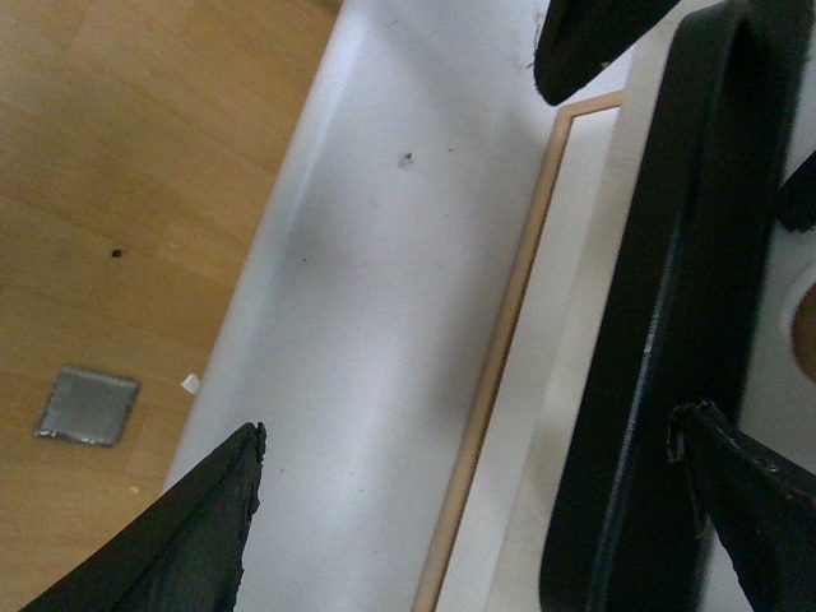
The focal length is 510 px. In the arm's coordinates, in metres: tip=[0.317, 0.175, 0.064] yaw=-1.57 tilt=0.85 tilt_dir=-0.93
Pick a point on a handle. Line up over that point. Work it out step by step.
Handle: at (658, 333)
Where the gripper would land: (13, 294)
Offset right in the image ≈ 0.036 m
Offset up in the image ≈ 0.019 m (measured in the arm's xy plane; from this camera angle, the point appears below the landing spot)
Image right, in the arm's axes = (cos(yaw), sin(yaw)) = (cos(-1.57), sin(-1.57)) = (0.001, -1.000)
Image up, in the arm's axes = (-sin(yaw), cos(yaw)) = (1.000, 0.001)
Move = offset right × image right + offset up × image up = 0.036 × (0.001, -1.000) + 0.019 × (1.000, 0.001) = (0.019, -0.036) m
Target = tip + move = (0.317, 0.175) + (0.019, -0.036) = (0.336, 0.139) m
Distance to move = √(0.019² + (-0.036)²) = 0.041 m
Lined up before moving (within 0.02 m)? 0.041 ≥ 0.02, so no
